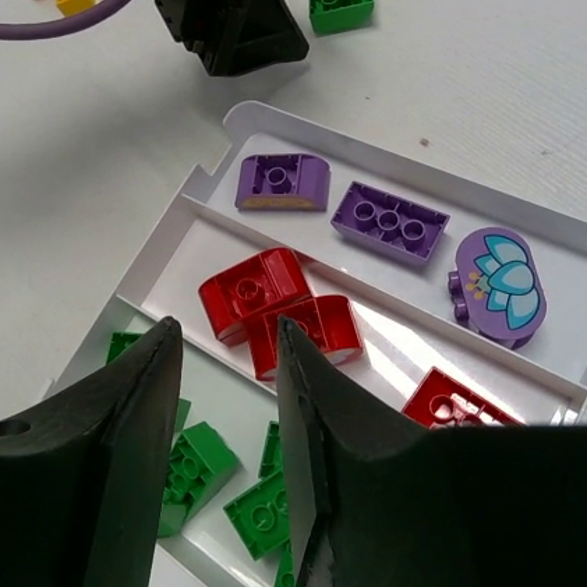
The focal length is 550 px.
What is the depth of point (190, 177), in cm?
37.1
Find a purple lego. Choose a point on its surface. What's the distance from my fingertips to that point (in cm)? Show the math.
Where the fingertips would meet: pixel (228, 331), depth ≈ 14.9 cm
Purple lego: pixel (382, 220), depth ≈ 33.8 cm
Forward = object depth − fingertip depth = 33.8 − 14.9 = 18.9 cm
Right of the fingertips ≈ 8.8 cm
Down from the fingertips ≈ -4.7 cm
Total distance = √(forward² + right² + down²) = √(18.9² + 8.8² + (-4.7)²) = 21.4 cm
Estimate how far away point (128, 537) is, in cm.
8.9
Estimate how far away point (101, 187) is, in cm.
43.8
